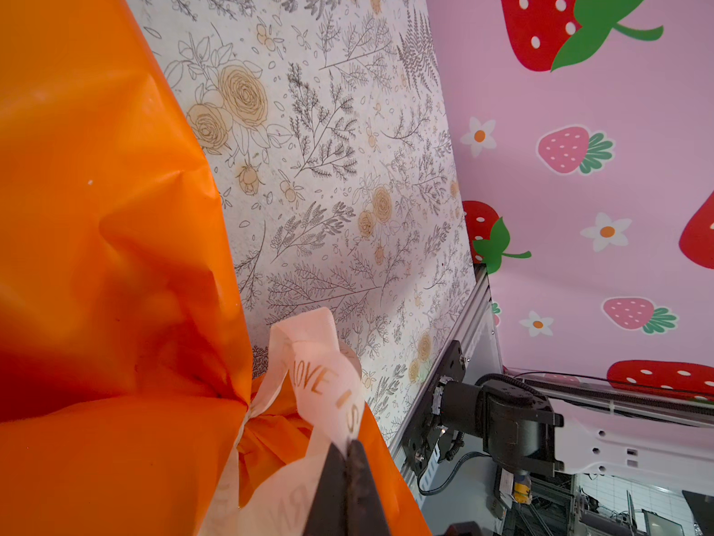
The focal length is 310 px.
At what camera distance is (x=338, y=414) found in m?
0.091

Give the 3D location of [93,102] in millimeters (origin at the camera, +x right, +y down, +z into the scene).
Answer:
(-68, -40, 77)

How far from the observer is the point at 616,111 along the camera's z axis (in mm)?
450

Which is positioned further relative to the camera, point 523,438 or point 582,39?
point 582,39

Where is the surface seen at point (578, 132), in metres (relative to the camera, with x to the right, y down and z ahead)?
(0.336, -0.190, 0.483)

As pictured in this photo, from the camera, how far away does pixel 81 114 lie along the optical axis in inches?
3.02

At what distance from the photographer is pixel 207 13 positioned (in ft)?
0.666

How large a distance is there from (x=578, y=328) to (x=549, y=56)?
1.501 feet

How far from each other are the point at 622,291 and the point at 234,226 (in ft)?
2.127

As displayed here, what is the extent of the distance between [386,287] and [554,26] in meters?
0.420

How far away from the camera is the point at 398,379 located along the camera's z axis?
38.0 centimetres

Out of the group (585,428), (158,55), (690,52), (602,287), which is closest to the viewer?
(158,55)

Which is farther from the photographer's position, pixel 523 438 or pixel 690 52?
pixel 690 52

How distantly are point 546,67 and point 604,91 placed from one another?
84 millimetres

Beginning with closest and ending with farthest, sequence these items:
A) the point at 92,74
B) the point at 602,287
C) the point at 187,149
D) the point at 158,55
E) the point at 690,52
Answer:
the point at 92,74 < the point at 187,149 < the point at 158,55 < the point at 690,52 < the point at 602,287

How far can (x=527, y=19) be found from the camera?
18.04 inches

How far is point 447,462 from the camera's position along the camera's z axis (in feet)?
1.605

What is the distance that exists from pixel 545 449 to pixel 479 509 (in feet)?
1.261

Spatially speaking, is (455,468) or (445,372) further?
(455,468)

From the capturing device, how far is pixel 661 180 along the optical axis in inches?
18.05

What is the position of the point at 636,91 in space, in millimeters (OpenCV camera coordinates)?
(374, -220, 432)

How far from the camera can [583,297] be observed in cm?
58.7

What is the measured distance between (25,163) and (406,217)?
0.363m
